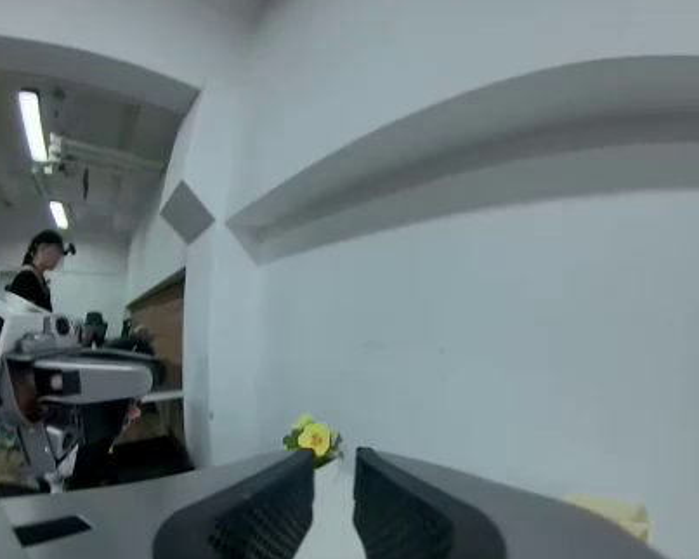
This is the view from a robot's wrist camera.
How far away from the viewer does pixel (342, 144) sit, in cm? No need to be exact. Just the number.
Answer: 57
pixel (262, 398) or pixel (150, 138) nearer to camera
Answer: pixel (262, 398)
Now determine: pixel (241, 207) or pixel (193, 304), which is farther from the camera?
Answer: pixel (193, 304)
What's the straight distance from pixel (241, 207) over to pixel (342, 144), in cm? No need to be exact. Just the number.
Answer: 45
